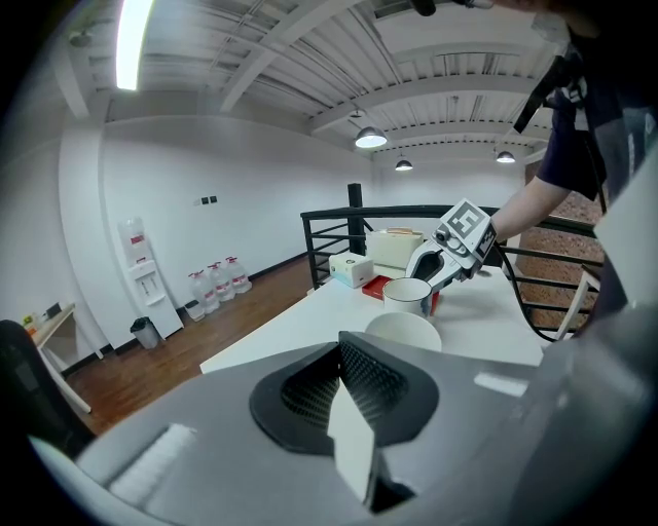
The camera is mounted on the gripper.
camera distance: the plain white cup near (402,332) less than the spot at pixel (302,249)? yes
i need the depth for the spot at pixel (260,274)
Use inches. 98.4 in.
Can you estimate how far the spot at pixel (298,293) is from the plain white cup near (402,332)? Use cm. The distance is about 191.6 cm.
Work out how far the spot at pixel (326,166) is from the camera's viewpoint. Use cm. 318.3 cm.
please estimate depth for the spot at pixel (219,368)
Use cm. Around 23.0 cm.
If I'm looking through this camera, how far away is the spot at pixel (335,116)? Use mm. About 2091 mm from the camera.
